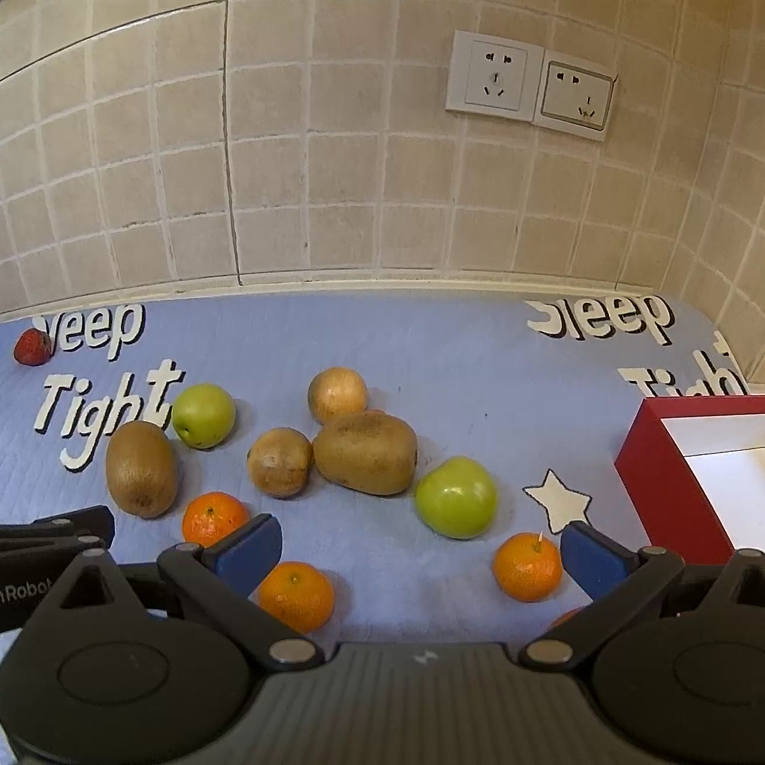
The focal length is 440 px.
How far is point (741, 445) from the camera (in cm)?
33.2
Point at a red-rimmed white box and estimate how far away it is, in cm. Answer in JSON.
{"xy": [717, 474], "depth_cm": 31.6}
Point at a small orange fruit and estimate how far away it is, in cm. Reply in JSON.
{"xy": [213, 514], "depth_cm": 22.6}
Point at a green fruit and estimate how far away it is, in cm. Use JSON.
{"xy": [455, 498], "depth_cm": 25.0}
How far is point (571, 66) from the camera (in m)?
0.309
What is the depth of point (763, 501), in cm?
29.4
